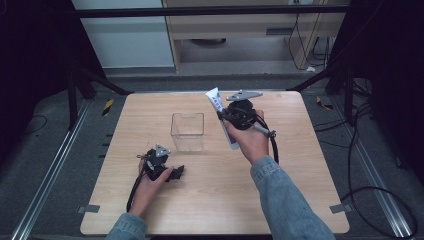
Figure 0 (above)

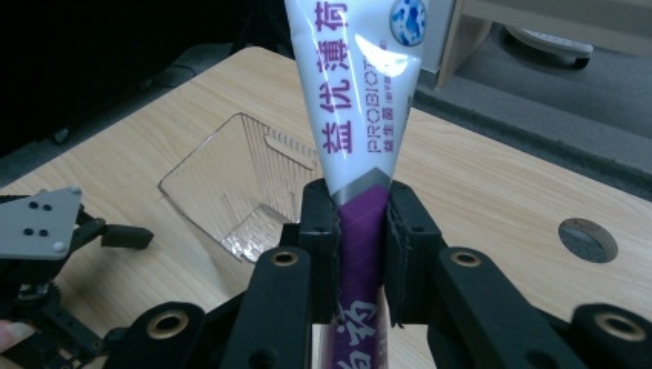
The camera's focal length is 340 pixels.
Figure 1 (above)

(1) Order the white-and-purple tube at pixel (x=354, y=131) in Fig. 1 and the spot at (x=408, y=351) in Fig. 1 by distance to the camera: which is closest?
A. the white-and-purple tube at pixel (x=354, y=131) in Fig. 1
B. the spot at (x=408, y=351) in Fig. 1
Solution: A.
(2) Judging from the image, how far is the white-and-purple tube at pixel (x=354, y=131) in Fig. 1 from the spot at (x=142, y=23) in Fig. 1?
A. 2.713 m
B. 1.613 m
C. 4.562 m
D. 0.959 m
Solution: B.
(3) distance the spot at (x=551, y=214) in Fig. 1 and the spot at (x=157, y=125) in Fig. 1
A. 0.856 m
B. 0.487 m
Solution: B.
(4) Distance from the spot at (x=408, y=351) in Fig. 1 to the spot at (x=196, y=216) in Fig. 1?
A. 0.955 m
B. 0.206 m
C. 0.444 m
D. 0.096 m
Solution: B.
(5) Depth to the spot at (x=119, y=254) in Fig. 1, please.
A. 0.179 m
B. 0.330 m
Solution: B.
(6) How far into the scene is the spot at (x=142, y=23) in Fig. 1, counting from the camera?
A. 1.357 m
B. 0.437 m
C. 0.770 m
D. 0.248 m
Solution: A.
